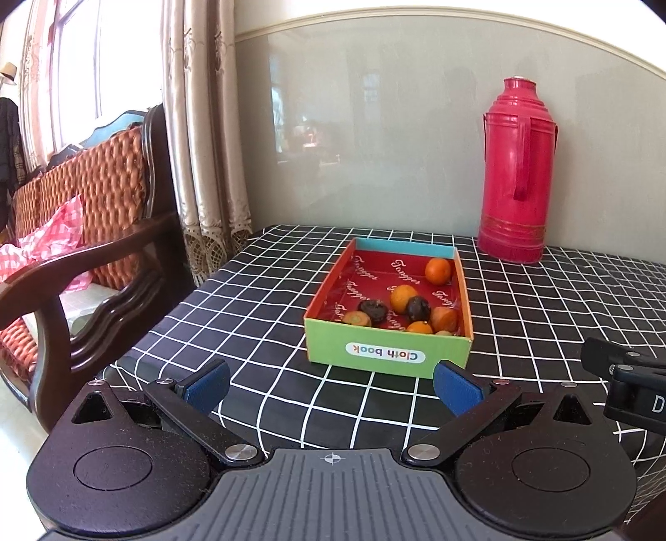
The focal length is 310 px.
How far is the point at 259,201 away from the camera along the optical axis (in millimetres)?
782

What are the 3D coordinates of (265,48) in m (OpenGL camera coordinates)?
(-0.165, 0.591, -0.591)

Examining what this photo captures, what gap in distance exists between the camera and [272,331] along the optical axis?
37.2 centimetres

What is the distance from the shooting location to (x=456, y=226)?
661 millimetres

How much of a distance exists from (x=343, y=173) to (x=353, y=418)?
1.889 ft

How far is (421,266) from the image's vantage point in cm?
47.2

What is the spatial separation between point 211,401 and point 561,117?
77.8 centimetres

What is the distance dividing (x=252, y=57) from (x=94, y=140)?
0.669 meters

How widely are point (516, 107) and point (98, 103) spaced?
1517mm

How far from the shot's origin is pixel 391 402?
0.268 metres

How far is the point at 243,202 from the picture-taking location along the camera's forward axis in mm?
721

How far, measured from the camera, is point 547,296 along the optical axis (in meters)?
0.406

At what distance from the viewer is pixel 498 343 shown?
32.8 cm

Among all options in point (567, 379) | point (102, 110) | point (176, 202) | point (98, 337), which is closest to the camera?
point (567, 379)

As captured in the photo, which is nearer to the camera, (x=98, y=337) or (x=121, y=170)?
(x=98, y=337)

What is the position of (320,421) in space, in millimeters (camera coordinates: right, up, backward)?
(-10, -116, -253)

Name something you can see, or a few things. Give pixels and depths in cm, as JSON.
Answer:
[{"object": "colourful cardboard box", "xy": [388, 353], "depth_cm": 28.4}, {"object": "wooden chair", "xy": [82, 257], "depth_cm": 46.6}, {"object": "tall red thermos", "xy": [516, 174], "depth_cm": 43.5}]

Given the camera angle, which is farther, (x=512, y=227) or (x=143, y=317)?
(x=143, y=317)
